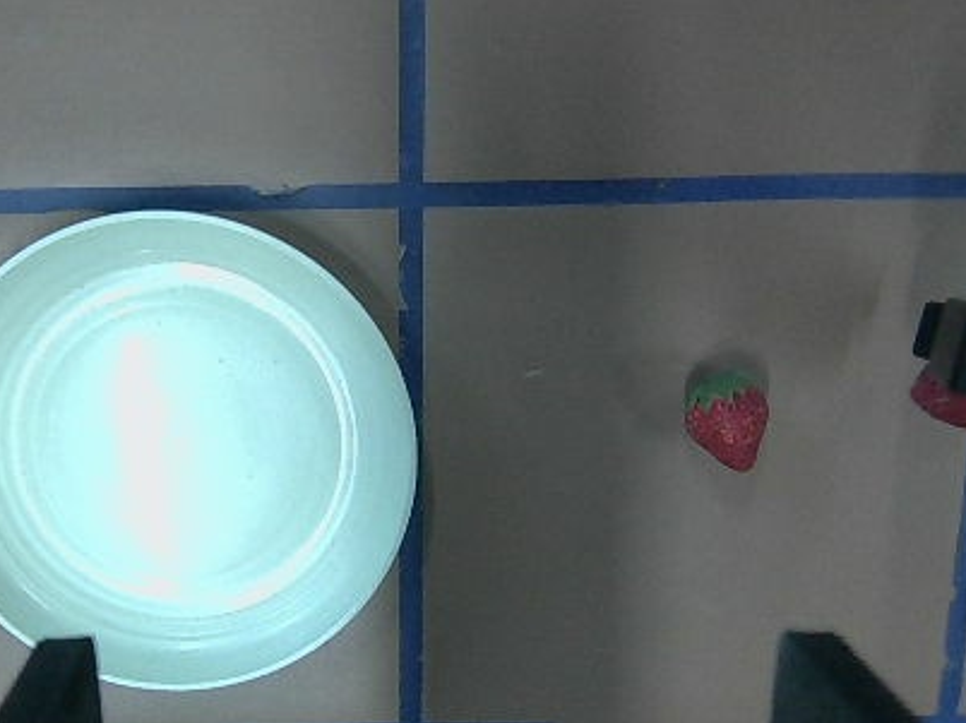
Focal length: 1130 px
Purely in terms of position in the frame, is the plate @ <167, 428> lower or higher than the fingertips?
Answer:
higher
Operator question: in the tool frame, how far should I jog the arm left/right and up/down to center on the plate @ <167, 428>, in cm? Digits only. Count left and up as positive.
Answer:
[9.5, -3.9]
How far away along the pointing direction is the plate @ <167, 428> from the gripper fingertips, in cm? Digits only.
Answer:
30.1
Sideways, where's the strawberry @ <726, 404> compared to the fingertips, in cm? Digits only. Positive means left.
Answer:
-12.8
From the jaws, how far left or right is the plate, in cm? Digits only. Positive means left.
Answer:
9.5
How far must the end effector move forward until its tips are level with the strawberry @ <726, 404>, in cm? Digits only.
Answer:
28.4
